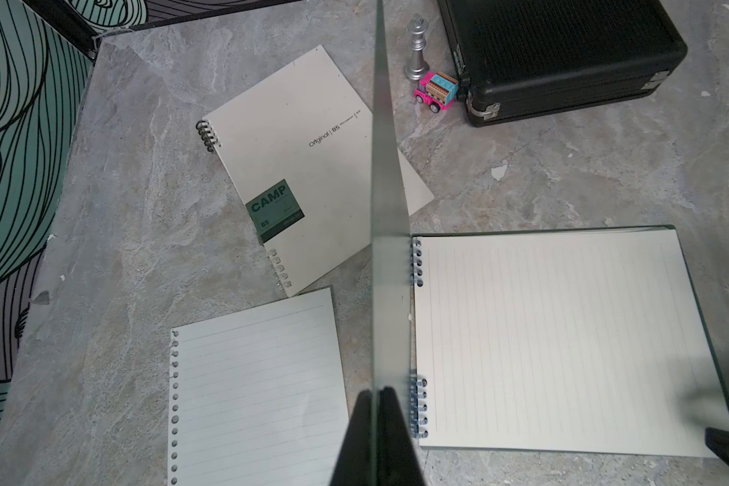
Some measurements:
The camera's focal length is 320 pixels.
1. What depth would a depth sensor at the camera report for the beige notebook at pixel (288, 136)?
About 403 millimeters from the camera.
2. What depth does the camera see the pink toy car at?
I'd say 364 millimeters.
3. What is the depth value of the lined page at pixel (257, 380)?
The camera is 316 millimeters from the lined page at pixel (257, 380).
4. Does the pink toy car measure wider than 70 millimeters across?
No.
